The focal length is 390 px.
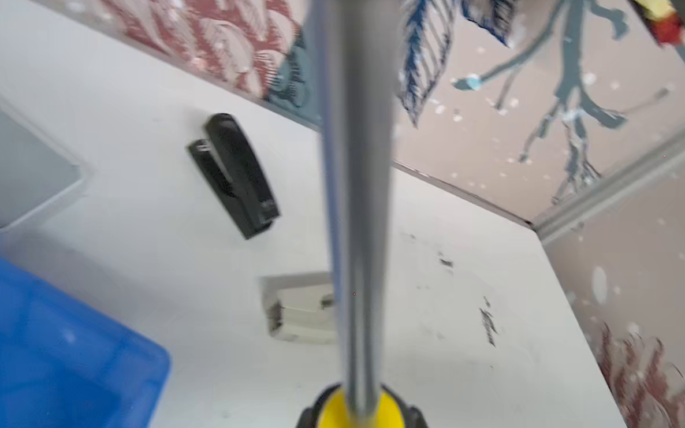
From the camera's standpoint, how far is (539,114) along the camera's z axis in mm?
612

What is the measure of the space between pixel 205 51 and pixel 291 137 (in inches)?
5.30

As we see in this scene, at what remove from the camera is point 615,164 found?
0.722m

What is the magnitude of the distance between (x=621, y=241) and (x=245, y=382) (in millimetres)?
741

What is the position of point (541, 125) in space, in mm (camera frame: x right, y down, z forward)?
(333, -139, 630)

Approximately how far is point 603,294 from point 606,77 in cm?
38.5

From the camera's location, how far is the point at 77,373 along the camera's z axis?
23.1 centimetres

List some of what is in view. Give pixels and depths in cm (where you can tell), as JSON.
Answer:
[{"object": "screwdriver", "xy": [361, 225]}, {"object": "black stapler", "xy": [238, 176], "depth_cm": 33.9}]

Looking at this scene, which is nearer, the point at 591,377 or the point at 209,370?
the point at 209,370

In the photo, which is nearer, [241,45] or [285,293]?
[285,293]

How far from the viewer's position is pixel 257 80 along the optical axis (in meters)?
0.495

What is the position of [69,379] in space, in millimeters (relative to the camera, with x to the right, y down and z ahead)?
(-153, 87, 228)

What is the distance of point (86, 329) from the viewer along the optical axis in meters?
0.202

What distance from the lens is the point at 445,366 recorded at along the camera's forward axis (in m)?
0.419

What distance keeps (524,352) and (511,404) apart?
9.5cm

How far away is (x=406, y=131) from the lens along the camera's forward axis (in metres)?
0.603

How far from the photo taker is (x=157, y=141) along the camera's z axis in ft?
1.160

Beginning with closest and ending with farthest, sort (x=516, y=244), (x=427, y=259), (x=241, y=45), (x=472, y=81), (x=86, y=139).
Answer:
(x=86, y=139), (x=241, y=45), (x=427, y=259), (x=472, y=81), (x=516, y=244)
